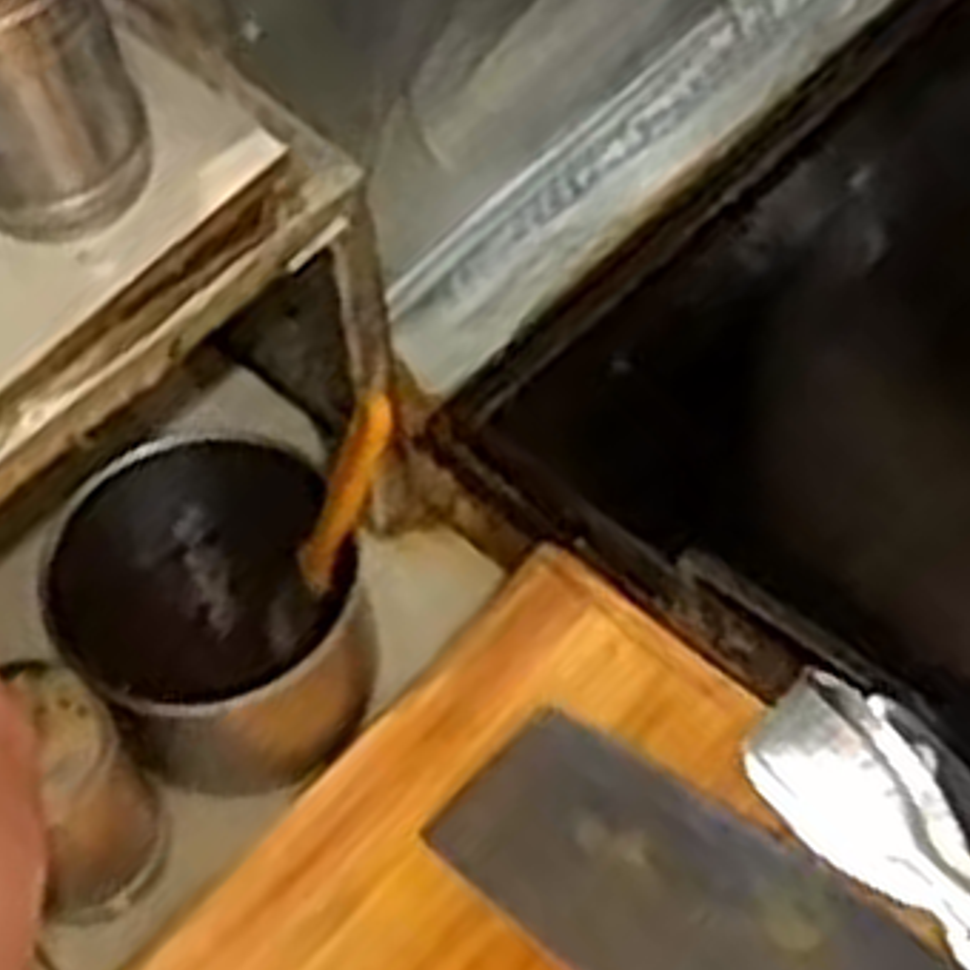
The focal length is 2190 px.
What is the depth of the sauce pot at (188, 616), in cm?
89.5
